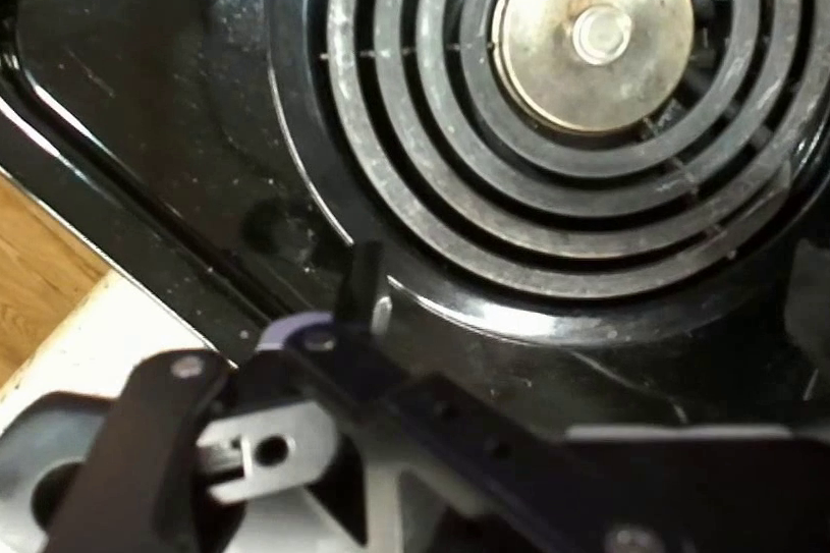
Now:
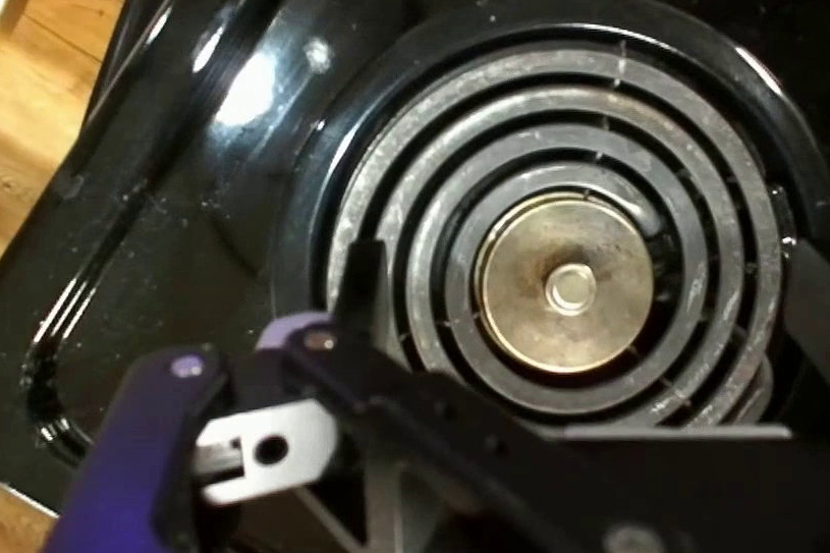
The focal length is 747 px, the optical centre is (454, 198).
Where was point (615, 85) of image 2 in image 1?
out of view
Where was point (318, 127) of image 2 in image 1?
out of view
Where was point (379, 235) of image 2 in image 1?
out of view
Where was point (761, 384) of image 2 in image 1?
[776, 186]
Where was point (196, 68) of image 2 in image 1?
out of view
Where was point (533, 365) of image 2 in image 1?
[540, 113]
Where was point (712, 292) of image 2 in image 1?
[751, 76]
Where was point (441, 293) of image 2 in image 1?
[458, 12]
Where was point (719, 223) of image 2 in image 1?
[779, 1]
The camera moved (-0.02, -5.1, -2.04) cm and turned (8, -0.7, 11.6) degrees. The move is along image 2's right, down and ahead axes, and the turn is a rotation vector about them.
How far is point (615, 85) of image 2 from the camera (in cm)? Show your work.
In image 1: out of view, so can't triangulate
Estimated depth ≈ 23.2 cm
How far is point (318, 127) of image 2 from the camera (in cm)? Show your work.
In image 1: out of view, so can't triangulate
Estimated depth ≈ 23.5 cm
